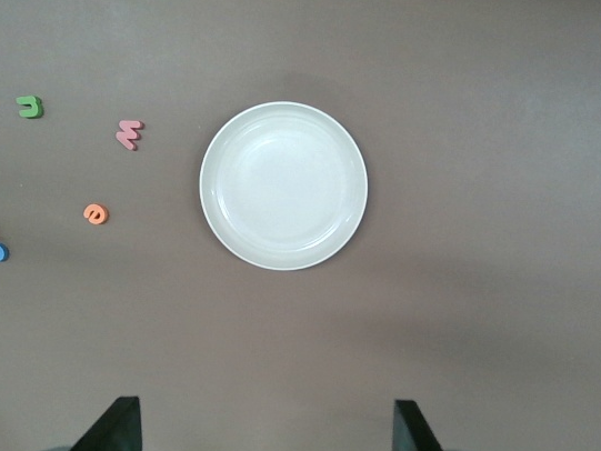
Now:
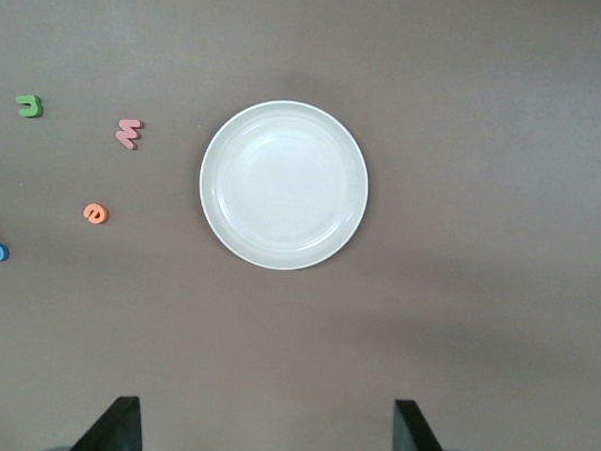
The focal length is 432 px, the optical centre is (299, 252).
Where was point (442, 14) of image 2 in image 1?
[441, 16]
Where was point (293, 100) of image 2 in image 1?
[293, 101]
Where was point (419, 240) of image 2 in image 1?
[418, 241]
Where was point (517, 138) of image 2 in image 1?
[516, 139]
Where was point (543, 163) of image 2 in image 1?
[542, 164]
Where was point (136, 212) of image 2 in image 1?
[136, 213]
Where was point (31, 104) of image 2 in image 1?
[32, 105]
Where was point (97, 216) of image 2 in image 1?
[97, 216]
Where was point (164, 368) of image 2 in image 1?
[164, 368]
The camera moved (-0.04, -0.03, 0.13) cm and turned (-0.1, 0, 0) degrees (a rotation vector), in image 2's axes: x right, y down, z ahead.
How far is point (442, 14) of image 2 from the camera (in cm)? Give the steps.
In image 1: (441, 16)
Lens distortion: small
With the camera's turn undone = (441, 16) rotated by (0.1, 0, 0) degrees = (441, 15)
Shift in x = 441 - 442 = -1 px, too small to triangulate
Estimated depth ≈ 47.5 cm
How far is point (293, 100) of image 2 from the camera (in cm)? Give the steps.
In image 1: (293, 101)
Lens distortion: small
With the camera's turn undone = (293, 101) rotated by (0.1, 0, 0) degrees = (293, 100)
Shift in x = 293 - 293 = 0 px, too small to triangulate
Estimated depth ≈ 50.2 cm
